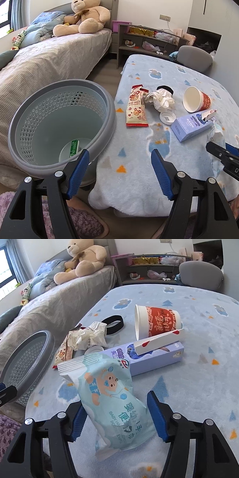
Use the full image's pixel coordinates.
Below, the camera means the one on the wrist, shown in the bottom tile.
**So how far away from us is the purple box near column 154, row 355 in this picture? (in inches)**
6.4 in.

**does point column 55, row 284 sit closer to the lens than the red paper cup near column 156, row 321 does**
No.

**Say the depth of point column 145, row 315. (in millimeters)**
184 mm.

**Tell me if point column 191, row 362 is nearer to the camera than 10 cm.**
No.

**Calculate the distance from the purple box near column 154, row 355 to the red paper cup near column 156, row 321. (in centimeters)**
6.2 cm.

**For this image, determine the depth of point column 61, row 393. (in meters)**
0.190 m.

